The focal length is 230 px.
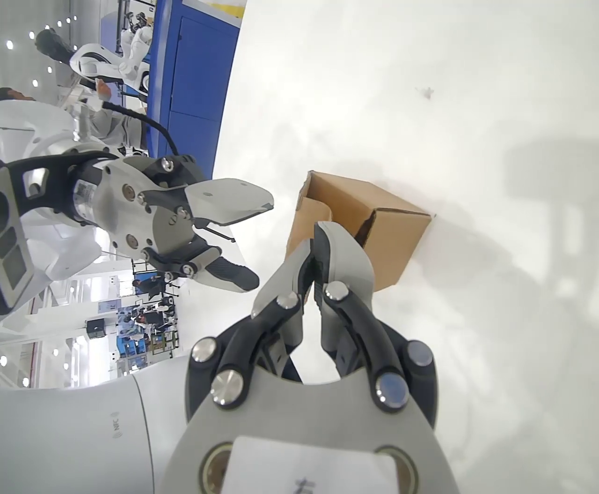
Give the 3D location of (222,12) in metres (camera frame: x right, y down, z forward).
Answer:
(-0.276, -0.713, 0.673)

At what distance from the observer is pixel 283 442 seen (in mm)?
48

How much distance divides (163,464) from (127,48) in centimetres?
268.6

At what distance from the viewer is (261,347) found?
2.76 inches

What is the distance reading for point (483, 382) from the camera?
0.169 meters

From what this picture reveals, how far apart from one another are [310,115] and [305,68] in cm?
7.4

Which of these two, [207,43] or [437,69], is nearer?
[437,69]

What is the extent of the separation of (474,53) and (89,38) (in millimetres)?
6379

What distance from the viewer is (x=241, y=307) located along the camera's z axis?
2.375 metres

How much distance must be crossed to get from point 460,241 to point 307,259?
141 millimetres

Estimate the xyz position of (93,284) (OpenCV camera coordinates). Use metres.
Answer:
(-5.081, 1.177, 4.912)

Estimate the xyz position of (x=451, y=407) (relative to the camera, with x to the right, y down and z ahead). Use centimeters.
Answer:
(12.4, 15.1, 18.8)

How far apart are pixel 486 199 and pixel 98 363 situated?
717.1cm

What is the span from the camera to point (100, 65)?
5.284 feet

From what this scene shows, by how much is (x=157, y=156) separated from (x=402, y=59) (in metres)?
0.981

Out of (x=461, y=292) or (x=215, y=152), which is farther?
(x=215, y=152)

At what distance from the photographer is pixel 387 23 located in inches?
8.56

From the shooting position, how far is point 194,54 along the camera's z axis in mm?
686

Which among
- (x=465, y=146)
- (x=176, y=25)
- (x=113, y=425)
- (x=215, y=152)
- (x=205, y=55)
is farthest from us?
(x=215, y=152)

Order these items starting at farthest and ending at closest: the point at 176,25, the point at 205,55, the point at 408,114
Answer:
the point at 205,55
the point at 176,25
the point at 408,114

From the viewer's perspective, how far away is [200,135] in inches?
35.01

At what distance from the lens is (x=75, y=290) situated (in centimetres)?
471.0
